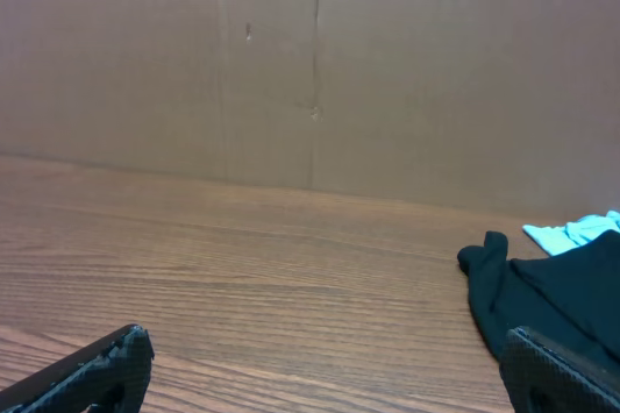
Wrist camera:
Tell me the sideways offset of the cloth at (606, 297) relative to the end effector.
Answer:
Right 11.8 in.
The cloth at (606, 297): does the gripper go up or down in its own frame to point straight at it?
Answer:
Down.
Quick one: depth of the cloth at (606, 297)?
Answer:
15.7 in.
